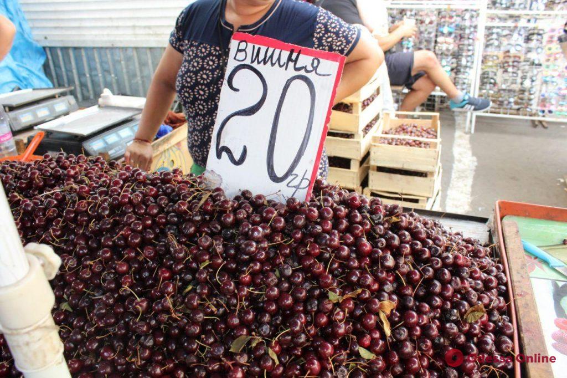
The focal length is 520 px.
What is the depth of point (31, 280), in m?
0.89
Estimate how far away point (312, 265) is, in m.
1.12
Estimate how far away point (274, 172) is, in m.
1.23
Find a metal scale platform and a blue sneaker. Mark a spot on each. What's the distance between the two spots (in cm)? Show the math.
Metal scale platform: at (92, 132), depth ≈ 203.2 cm
Blue sneaker: at (471, 104), depth ≈ 360.2 cm
Gap across the image ≈ 208.0 cm
Depth gap = 360.2 − 203.2 = 157.0 cm
Straight-line distance = √(gap across the image² + depth gap²) = √(208.0² + 157.0²) = 260.6 cm
